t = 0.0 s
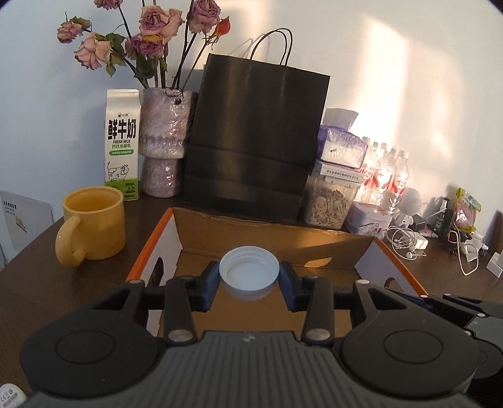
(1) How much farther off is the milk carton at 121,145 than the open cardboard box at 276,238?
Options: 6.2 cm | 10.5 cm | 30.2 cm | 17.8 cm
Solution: 6.2 cm
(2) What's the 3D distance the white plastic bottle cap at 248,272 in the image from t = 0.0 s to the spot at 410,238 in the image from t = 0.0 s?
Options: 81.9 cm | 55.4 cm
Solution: 55.4 cm
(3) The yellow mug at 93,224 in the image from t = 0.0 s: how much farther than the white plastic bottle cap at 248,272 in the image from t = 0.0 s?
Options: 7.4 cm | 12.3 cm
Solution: 12.3 cm
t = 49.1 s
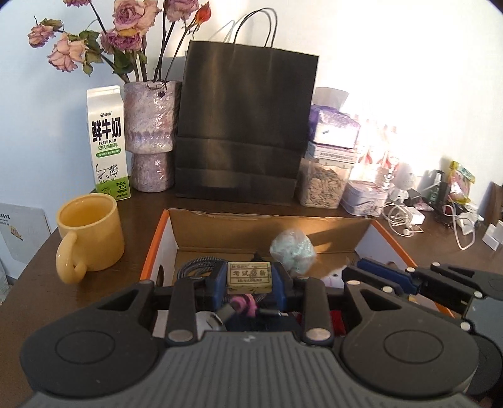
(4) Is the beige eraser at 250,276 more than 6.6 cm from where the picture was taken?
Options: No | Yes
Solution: Yes
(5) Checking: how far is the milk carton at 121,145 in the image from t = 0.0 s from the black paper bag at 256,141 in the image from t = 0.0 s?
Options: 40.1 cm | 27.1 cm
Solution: 27.1 cm
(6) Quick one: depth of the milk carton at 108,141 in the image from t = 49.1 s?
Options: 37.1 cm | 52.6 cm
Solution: 37.1 cm
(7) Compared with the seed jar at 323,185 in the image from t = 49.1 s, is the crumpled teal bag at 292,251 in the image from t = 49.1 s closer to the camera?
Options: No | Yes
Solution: Yes
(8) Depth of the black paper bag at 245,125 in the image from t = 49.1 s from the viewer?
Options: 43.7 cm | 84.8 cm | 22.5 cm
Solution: 43.7 cm
